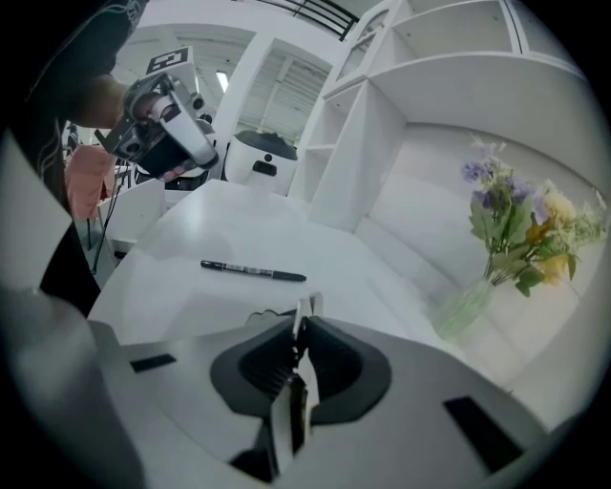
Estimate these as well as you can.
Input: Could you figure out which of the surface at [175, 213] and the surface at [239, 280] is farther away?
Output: surface at [175, 213]
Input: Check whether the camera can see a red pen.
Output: No
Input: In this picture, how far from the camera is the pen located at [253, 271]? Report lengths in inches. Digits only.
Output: 7.2
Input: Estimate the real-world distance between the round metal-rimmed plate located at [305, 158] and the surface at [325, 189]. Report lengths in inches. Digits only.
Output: Not in this picture
